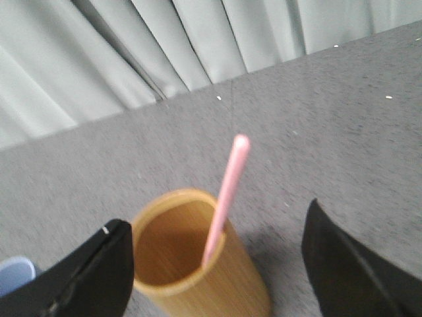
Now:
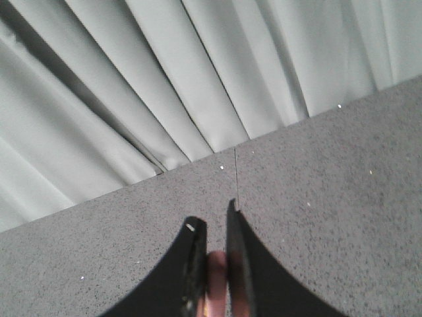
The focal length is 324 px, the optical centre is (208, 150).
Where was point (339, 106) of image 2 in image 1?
[336, 46]
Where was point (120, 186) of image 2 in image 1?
[121, 110]
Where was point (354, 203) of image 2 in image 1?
[335, 132]
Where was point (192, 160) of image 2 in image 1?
[191, 89]
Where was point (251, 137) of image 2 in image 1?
[249, 70]
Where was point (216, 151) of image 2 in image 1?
[214, 82]
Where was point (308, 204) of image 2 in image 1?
[295, 132]
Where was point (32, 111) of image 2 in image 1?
[36, 26]
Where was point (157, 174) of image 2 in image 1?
[156, 100]
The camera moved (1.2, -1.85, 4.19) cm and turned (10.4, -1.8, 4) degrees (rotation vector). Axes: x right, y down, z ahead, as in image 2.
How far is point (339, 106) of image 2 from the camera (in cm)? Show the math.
Match in image 1: (336, 46)
Lens distortion: small
Without the rotation = (336, 46) rotated by (-10.4, 1.8, -4) degrees = (337, 98)
Parallax in y = 98 - 106 = -8 px, too small to triangulate
Depth by eye: about 54.1 cm
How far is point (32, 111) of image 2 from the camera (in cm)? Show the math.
Match in image 1: (36, 26)
Lens distortion: small
Without the rotation = (36, 26) rotated by (-10.4, 1.8, -4) degrees = (51, 102)
Parallax in x = 51 - 32 = 19 px
Pixels from centre = 51 - 208 = -157 px
Depth = (focal length * move right - pixels from centre * move ahead) / parallax = (324 * 1.2 - (-157) * 4.19) / 19 = (388.8 - (-657.83)) / 19 = 1046.63 / 19 = 55.1 cm
